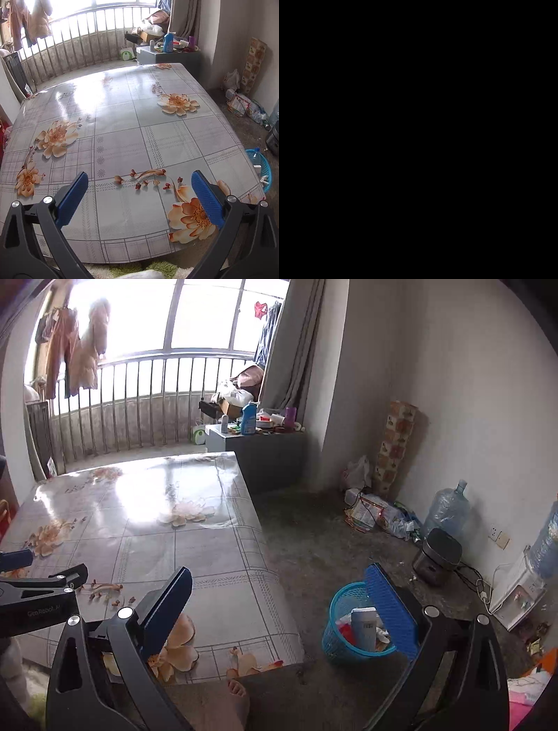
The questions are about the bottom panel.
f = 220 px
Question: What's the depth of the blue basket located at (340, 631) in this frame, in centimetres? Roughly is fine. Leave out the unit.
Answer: 50

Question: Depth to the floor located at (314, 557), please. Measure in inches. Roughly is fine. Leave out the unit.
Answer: 39

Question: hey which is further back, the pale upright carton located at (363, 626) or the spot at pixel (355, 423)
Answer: spot at pixel (355, 423)

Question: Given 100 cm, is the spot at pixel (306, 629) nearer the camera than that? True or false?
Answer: true

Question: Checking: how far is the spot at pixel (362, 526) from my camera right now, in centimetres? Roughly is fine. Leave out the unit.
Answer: 124

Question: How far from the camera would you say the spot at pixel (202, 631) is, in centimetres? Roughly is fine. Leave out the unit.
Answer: 19

